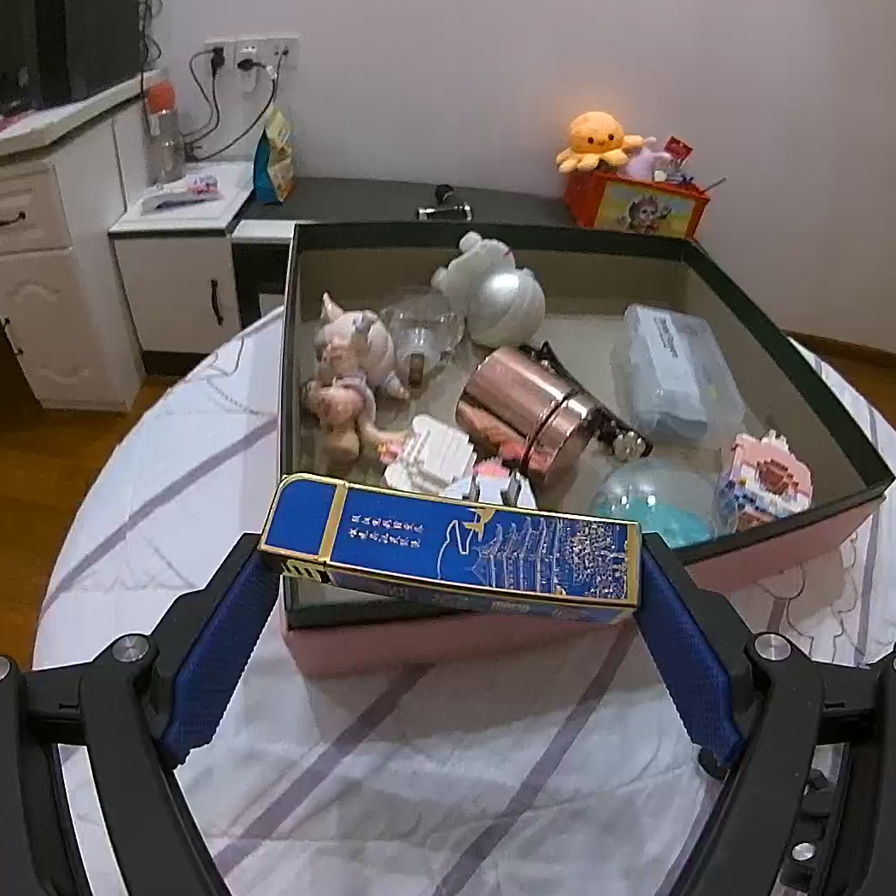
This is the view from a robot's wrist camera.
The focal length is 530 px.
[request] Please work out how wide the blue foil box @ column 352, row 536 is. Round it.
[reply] 2 cm.
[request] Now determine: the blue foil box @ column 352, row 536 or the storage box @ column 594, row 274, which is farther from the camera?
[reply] The storage box.
